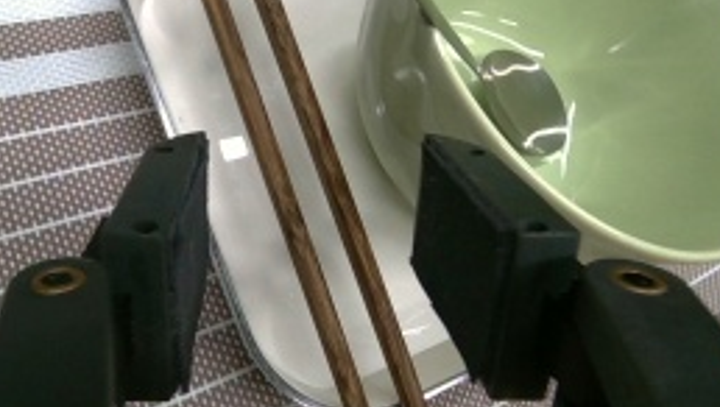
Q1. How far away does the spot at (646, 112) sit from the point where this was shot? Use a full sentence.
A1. The z-distance from the camera to the spot at (646, 112) is 20.7 cm.

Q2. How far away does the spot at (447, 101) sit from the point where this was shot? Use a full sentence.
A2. The z-distance from the camera to the spot at (447, 101) is 12.8 cm.

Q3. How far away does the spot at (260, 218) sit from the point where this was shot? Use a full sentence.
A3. The z-distance from the camera to the spot at (260, 218) is 16.6 cm.

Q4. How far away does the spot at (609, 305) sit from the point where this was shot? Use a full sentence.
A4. The z-distance from the camera to the spot at (609, 305) is 7.3 cm.

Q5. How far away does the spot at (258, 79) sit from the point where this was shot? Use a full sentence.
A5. The z-distance from the camera to the spot at (258, 79) is 18.1 cm.

